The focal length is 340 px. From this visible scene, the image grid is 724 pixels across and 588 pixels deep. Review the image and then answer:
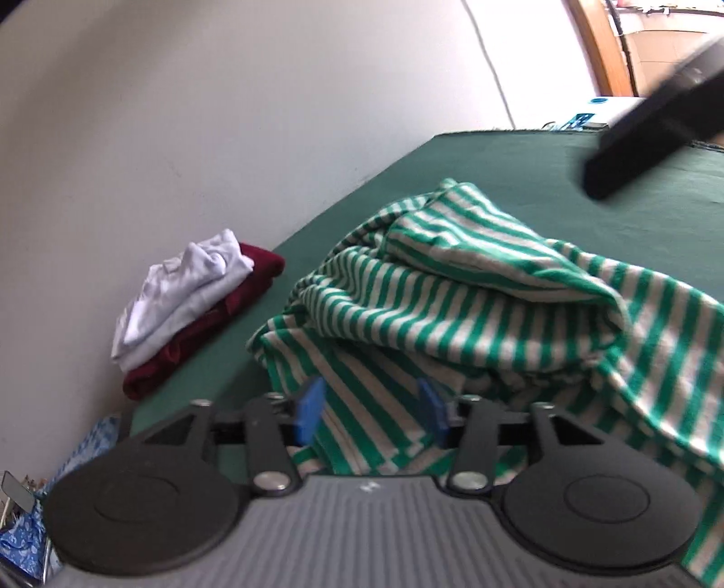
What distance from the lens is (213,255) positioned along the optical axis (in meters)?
0.41

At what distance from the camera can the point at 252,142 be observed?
1.703ft

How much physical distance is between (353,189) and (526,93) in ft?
2.23

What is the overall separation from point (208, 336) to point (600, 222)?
1.548ft

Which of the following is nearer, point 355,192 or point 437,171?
point 437,171

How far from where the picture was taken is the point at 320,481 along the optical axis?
2.32 inches

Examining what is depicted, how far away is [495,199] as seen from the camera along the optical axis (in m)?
0.36

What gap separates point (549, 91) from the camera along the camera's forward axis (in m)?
0.85

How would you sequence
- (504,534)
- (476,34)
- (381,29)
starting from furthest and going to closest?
(476,34), (381,29), (504,534)

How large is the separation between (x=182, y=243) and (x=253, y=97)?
28.9cm

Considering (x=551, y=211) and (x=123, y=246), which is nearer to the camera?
(x=551, y=211)

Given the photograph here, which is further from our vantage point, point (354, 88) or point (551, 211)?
point (354, 88)

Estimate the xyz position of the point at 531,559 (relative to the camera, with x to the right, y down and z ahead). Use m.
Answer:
(0.025, 0.041, 0.037)

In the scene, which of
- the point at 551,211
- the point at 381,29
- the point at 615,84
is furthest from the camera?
the point at 615,84

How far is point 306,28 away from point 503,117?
1.916 feet

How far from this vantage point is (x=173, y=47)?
37.2 centimetres

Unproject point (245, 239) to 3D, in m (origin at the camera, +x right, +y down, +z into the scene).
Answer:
(-0.229, -0.113, 0.568)

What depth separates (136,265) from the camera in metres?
0.47

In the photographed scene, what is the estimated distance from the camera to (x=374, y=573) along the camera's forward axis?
0.04 meters

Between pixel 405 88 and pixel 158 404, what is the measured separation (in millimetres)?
753

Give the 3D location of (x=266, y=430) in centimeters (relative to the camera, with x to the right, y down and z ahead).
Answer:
(-2.8, 3.3, 8.0)

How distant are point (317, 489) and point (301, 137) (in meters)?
0.62

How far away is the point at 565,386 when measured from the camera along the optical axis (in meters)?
0.14
